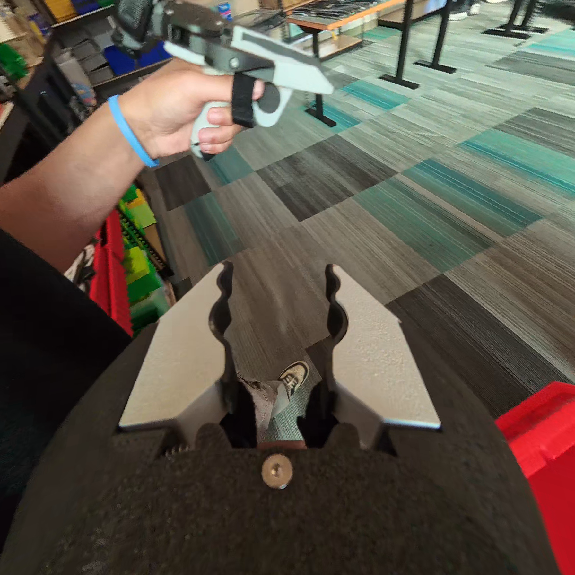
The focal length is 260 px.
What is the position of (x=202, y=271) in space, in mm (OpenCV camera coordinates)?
(-627, -118, 1893)

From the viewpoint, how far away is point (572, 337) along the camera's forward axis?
1220 mm

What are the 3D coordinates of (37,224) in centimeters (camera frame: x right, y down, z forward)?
(-26.2, -6.5, 26.6)

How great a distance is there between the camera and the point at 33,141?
3.452 feet

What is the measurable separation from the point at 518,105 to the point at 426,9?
3.29 metres

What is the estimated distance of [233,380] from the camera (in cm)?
7.8

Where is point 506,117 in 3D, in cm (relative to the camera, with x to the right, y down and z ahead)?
(187.7, -145.3, 230.1)

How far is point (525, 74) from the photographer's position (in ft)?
8.72

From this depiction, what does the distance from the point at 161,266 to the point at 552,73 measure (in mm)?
3979

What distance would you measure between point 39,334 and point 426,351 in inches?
9.87

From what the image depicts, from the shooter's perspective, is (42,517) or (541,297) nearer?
(42,517)

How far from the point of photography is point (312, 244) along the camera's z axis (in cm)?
185.3

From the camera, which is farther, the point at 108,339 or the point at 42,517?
the point at 108,339

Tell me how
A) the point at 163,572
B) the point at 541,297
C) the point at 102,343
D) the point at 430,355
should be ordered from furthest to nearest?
the point at 541,297 → the point at 102,343 → the point at 430,355 → the point at 163,572

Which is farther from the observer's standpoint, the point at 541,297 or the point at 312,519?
the point at 541,297

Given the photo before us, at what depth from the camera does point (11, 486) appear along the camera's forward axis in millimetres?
135

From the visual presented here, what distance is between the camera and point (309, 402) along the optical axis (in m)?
1.18

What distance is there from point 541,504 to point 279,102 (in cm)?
46.8

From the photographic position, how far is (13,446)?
0.463ft

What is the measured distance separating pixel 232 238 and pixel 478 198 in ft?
5.82

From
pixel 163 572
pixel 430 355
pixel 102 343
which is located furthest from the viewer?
pixel 102 343

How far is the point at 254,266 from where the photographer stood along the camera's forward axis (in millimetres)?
1832

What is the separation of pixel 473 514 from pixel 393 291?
1.58m
